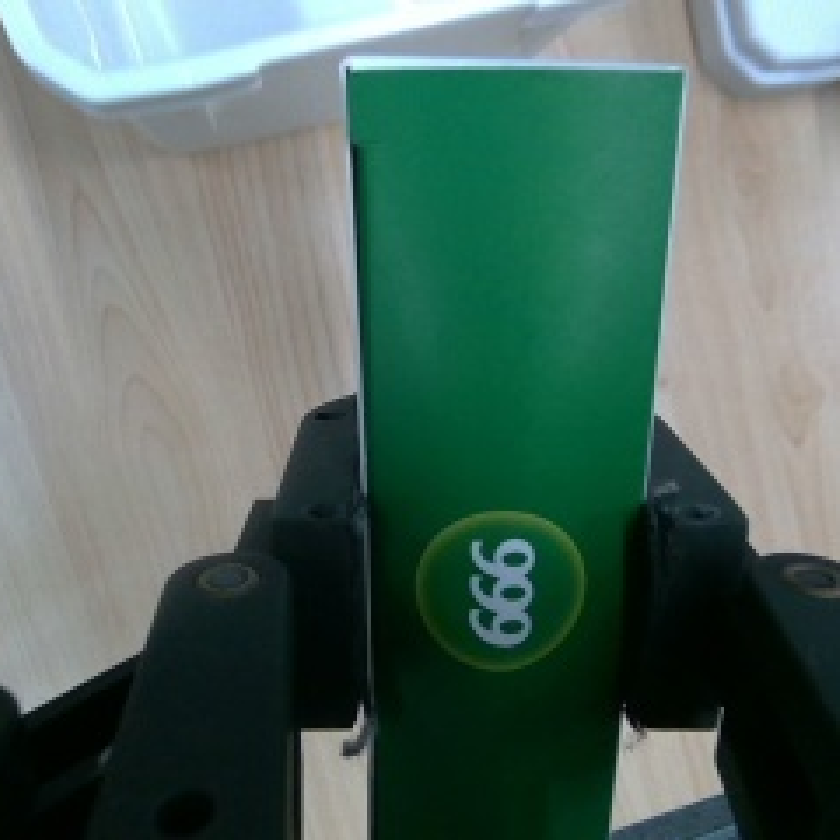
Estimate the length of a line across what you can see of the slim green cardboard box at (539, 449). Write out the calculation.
Real span: about 2.9 cm
Opposite edges: (365, 449), (645, 449)
Span in pixels = 645 - 365 = 280 px
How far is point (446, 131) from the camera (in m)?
0.070
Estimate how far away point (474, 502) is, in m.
0.081
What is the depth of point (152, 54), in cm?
29.1
